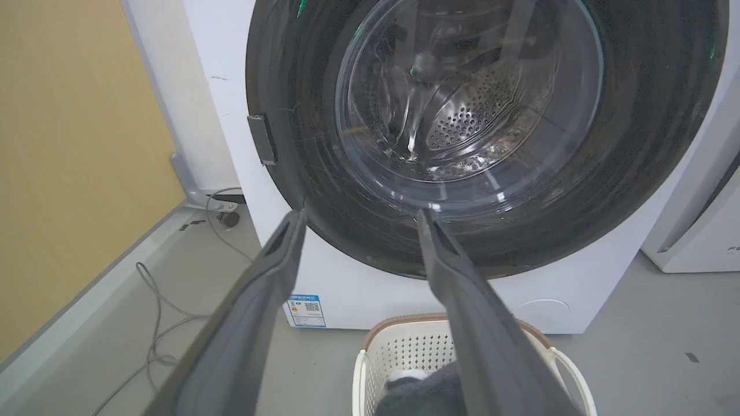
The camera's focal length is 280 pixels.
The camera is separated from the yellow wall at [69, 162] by sixty-five centimetres.
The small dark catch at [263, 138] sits thirty-two centimetres from the camera.
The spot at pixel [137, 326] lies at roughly sixty-eight centimetres from the camera.
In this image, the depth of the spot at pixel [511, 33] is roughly thirty-two centimetres.
